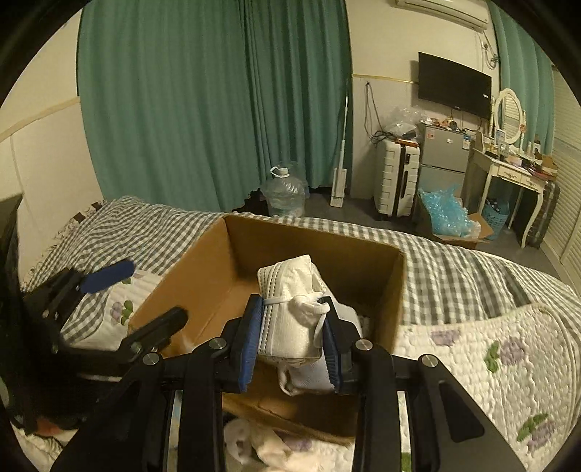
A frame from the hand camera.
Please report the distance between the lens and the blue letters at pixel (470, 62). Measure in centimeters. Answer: No blue letters in view, so I can't say.
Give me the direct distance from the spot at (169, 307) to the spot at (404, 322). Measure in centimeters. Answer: My estimate is 28.6 centimetres.
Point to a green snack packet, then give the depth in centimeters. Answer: I can't see the green snack packet here.
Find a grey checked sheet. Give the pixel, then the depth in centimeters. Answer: (454, 261), 32.3 centimetres
